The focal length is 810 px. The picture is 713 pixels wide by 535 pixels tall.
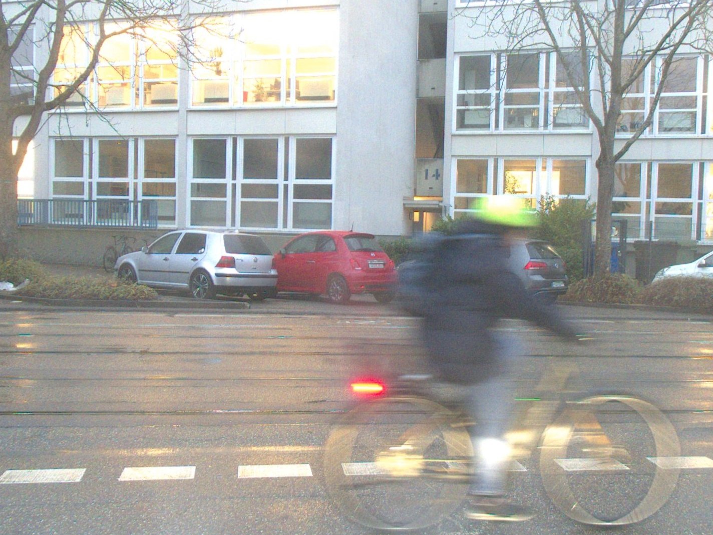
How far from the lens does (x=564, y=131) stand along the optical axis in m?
29.3

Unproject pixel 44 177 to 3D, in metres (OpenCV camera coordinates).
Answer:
(-10.87, -3.00, 28.46)

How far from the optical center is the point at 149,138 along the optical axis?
27109 mm

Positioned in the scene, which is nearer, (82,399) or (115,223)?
(82,399)

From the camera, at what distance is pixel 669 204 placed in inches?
1172

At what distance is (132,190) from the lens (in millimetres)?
27325

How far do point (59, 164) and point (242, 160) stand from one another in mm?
7349

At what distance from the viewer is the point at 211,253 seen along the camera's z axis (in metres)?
16.3

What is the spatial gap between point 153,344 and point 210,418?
13.3 feet

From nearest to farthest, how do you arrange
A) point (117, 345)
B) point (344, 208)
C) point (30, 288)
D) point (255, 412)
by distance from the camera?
point (255, 412), point (117, 345), point (30, 288), point (344, 208)

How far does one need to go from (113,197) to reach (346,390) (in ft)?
96.6

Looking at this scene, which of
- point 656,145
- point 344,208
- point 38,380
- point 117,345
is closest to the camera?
point 38,380

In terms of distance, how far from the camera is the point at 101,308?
14684 mm

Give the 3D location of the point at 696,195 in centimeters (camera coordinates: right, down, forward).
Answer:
(1251, -252, 2942)

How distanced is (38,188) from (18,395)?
2328 centimetres

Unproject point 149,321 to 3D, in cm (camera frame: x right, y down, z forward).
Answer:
(-330, 83, 1301)

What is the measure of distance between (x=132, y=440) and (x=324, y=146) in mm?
23839

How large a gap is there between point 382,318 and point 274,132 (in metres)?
22.1

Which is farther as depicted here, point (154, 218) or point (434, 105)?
point (434, 105)

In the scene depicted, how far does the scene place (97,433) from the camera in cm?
602

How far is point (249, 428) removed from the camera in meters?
6.13

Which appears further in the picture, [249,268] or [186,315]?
[249,268]

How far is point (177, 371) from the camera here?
8.16m
